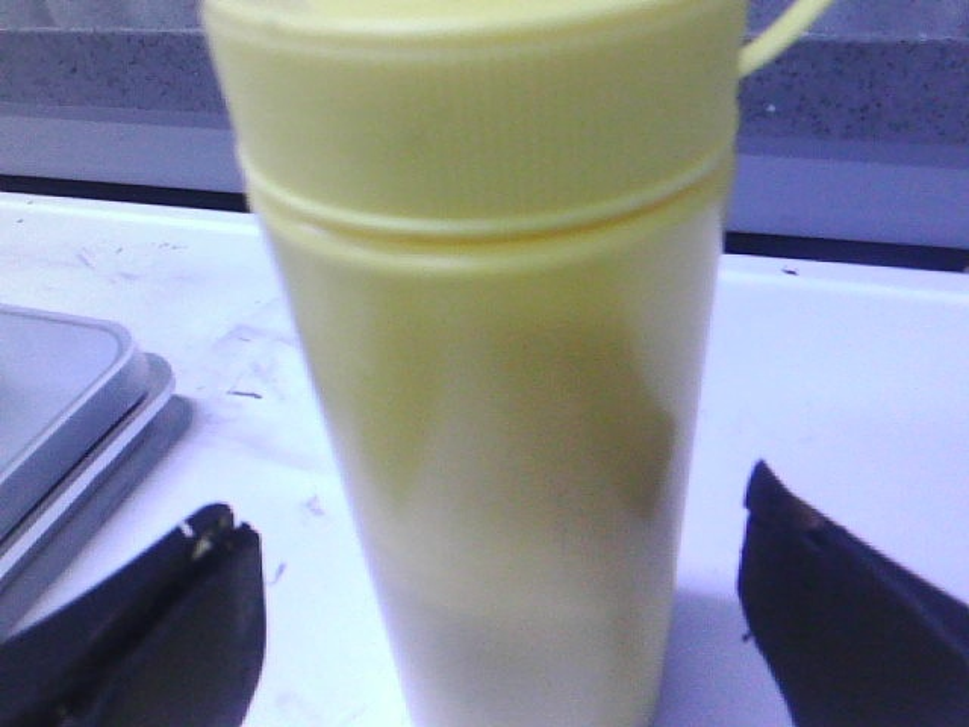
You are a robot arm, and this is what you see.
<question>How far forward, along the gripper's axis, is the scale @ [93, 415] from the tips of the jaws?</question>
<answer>~11.2 cm.</answer>
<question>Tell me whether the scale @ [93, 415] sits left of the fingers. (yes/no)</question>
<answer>Yes.</answer>
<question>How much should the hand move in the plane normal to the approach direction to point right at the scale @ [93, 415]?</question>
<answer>Left by 12.4 cm; down by 3.2 cm.</answer>
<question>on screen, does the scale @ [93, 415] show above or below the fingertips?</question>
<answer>Above.</answer>
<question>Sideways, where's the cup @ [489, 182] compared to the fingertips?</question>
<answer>Left by 0.2 cm.</answer>
